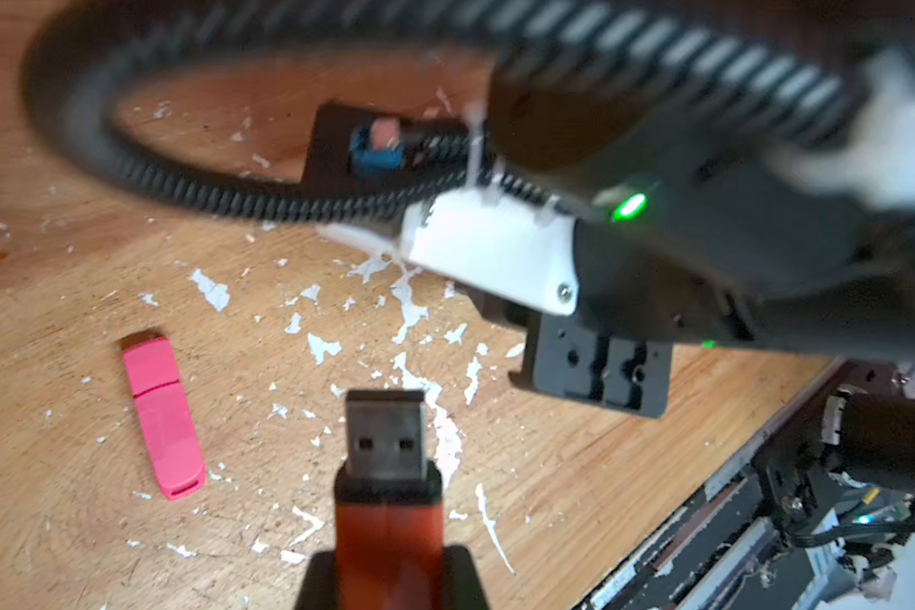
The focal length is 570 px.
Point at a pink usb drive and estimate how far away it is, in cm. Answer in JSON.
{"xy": [148, 359], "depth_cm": 22.6}
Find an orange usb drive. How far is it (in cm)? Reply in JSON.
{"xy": [390, 486], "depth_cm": 8.5}
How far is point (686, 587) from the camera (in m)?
0.361
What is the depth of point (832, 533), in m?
0.420
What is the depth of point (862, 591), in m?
0.442
